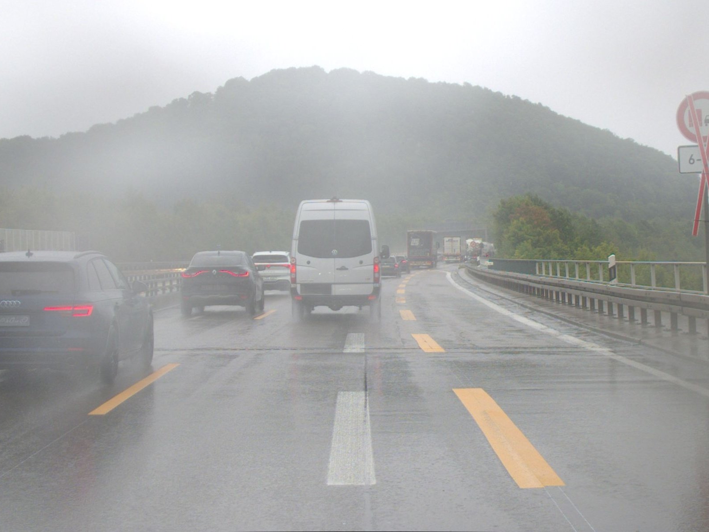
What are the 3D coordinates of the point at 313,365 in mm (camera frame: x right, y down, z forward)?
(-875, 2084, 32136)

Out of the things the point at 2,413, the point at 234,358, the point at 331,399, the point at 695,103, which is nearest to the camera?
the point at 2,413

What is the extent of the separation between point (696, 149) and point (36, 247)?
10.5m

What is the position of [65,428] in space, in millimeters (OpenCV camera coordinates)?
(-2790, 1559, 14654)

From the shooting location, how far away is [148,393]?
15475 millimetres

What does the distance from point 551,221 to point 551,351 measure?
1864 millimetres

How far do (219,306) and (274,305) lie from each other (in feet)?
13.4

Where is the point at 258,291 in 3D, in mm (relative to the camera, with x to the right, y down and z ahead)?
(-2247, 606, 35520)

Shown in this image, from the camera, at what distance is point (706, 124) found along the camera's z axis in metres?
21.4

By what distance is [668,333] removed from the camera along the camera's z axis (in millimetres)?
21566

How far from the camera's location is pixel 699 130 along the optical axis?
21406mm

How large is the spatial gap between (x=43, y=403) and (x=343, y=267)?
58.0ft

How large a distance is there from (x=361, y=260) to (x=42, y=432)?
795 inches

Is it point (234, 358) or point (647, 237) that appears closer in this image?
point (647, 237)

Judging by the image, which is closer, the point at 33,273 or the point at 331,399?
the point at 33,273

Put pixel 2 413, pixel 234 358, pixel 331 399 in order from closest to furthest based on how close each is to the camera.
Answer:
pixel 2 413, pixel 331 399, pixel 234 358

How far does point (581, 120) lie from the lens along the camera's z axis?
2170 centimetres

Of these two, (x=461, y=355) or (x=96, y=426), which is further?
(x=461, y=355)

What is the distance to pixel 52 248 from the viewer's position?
14882 mm

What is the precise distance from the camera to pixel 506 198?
21.8 meters

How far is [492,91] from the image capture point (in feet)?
72.0

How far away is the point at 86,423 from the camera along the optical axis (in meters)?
14.8

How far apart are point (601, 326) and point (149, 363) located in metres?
7.58
